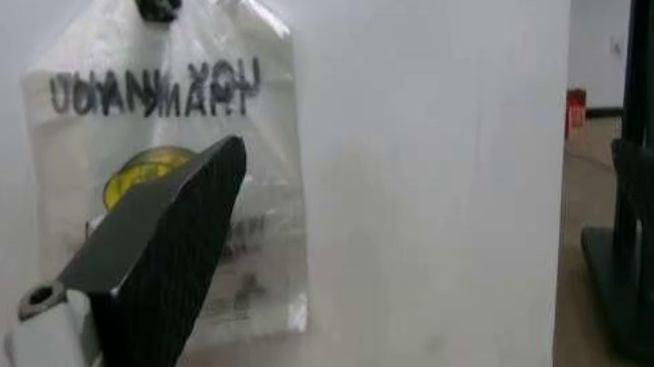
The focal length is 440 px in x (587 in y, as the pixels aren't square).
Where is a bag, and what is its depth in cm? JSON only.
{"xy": [129, 95], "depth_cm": 50.4}
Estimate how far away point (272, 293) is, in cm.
57.4
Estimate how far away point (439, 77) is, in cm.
57.0
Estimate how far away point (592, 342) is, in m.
0.876
